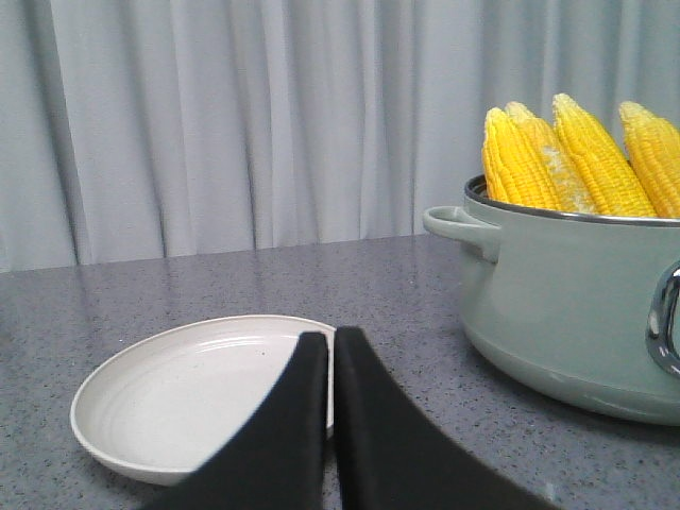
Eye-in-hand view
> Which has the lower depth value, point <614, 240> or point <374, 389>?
point <374, 389>
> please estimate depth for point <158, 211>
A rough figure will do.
764mm
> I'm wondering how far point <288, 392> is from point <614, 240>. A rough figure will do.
262mm
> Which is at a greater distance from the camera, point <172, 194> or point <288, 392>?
point <172, 194>
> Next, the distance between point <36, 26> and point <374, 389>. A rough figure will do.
773mm
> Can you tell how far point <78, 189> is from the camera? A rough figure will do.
742mm
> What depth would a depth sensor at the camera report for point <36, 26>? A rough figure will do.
691mm
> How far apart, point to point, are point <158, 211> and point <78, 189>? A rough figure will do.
111mm
